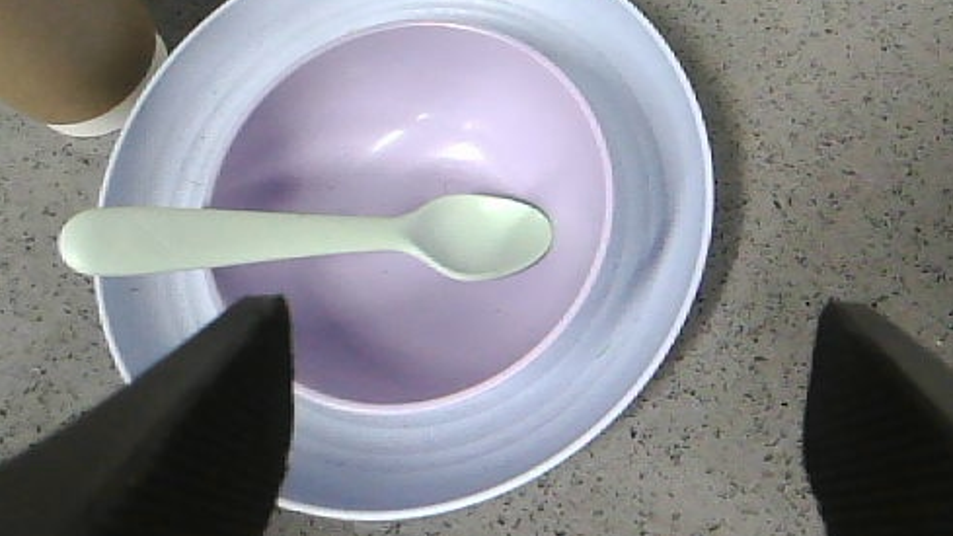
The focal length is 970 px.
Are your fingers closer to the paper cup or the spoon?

the spoon

